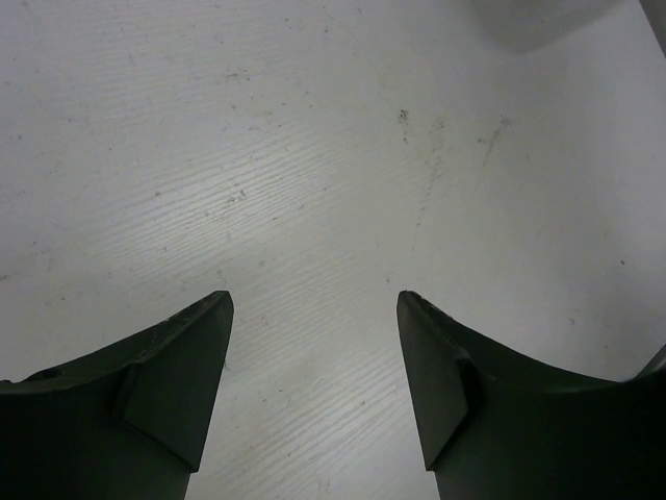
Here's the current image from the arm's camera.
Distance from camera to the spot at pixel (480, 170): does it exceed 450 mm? No.
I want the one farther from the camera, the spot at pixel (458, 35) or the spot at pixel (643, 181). The spot at pixel (643, 181) lies farther out.
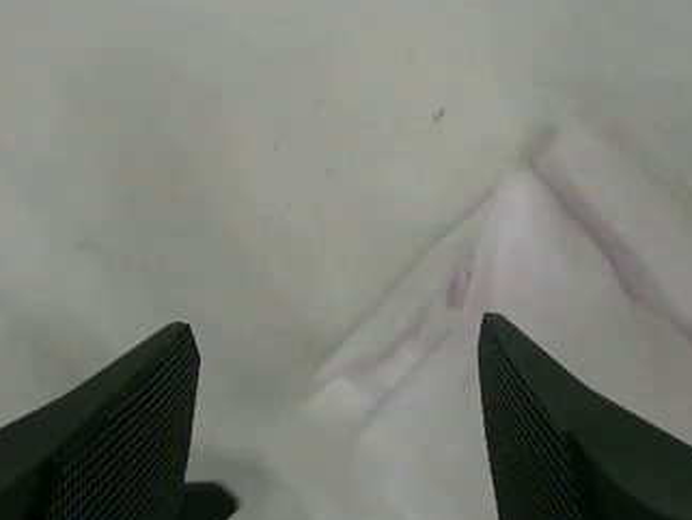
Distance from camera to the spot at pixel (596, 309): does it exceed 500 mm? No.
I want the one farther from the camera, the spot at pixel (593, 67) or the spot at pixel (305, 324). The spot at pixel (305, 324) lies farther out.
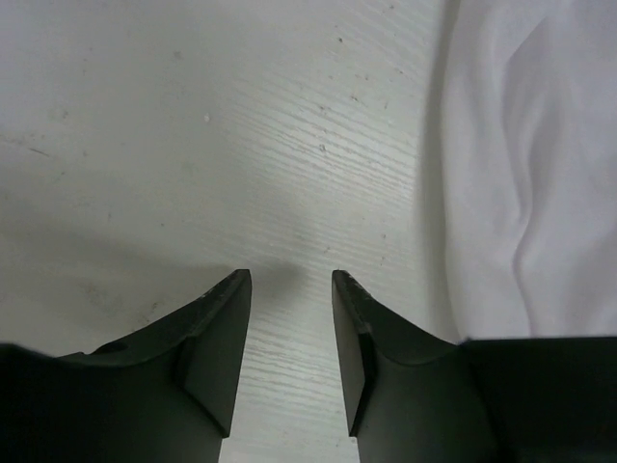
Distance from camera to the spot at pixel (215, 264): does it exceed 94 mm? Yes.
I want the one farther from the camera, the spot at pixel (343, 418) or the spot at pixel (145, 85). The spot at pixel (343, 418) lies farther out.
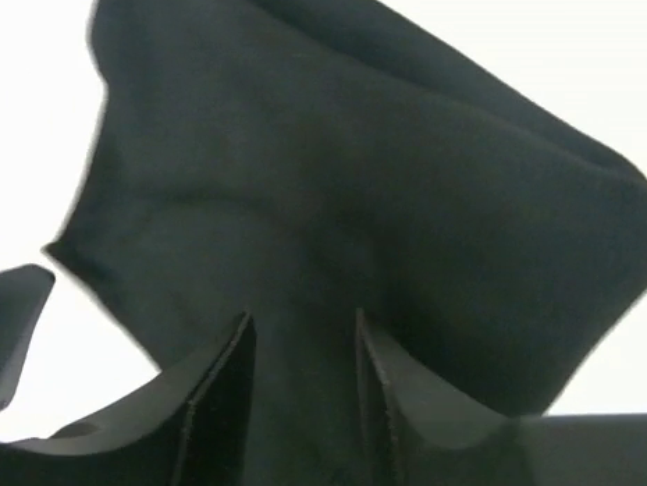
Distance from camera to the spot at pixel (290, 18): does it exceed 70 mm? Yes.
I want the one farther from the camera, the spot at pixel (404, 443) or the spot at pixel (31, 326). The spot at pixel (31, 326) lies farther out.
